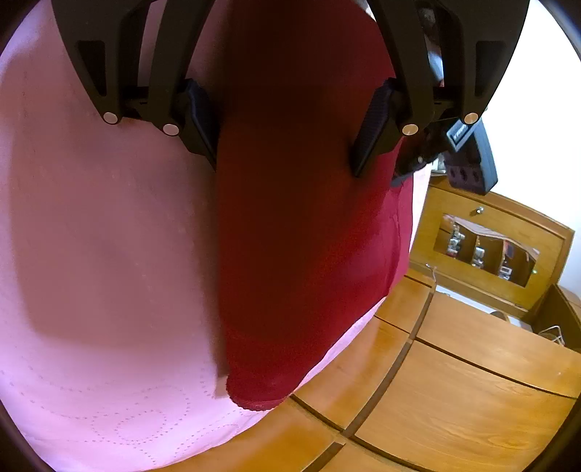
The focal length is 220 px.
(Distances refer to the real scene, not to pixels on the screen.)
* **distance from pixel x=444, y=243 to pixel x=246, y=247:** 108.3 inches
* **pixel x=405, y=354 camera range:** 20.0 inches
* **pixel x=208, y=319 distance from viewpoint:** 5.5 inches
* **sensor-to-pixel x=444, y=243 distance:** 85.0 inches
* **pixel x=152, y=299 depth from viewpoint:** 4.2 inches
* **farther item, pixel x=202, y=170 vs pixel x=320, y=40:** pixel x=202, y=170
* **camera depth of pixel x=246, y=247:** 4.1 inches
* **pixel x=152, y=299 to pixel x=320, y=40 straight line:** 6.3 inches
